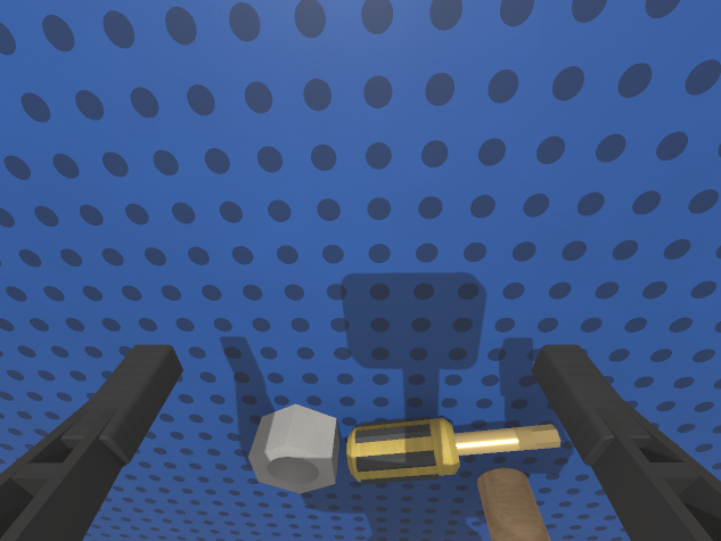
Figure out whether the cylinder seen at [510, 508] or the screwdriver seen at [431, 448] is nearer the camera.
the screwdriver
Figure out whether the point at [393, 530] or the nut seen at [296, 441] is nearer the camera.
the nut seen at [296, 441]
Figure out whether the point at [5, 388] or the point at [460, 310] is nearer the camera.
the point at [460, 310]
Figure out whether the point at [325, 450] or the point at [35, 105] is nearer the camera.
the point at [35, 105]
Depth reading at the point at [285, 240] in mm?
roughly 107mm
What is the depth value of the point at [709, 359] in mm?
roughly 127mm
